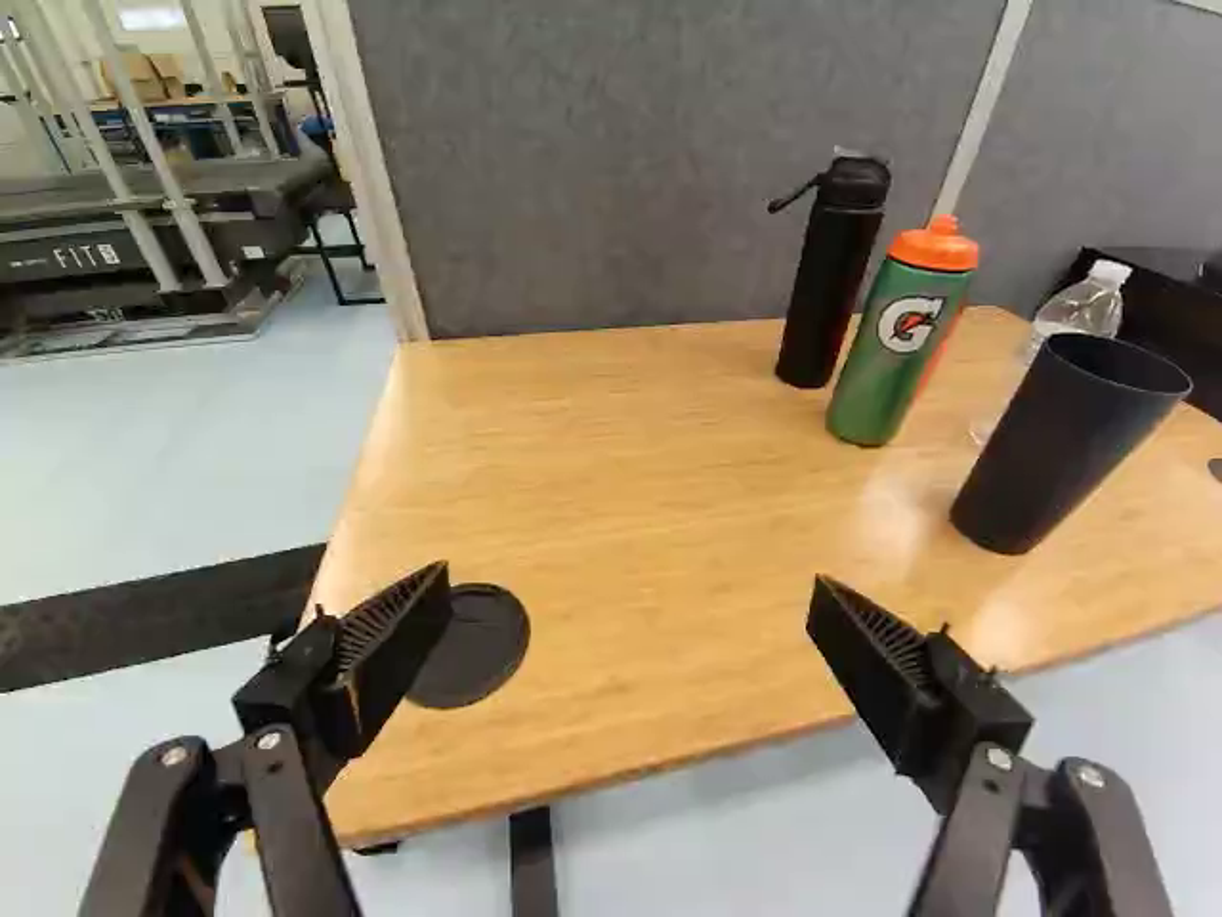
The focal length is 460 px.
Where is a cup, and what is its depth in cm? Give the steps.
Location: (1062, 449)
Endpoints: (1013, 397), (1102, 480)
Apparent size = sqrt((1102 - 1013)^2 + (480 - 397)^2) = 122 px
Real size ≈ 8.7 cm
Depth = focal length * real size / apparent size = 460 * 8.7 / 122 = 32.8 cm
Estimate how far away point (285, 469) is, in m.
1.541
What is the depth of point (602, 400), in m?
0.566
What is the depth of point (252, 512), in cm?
137.8
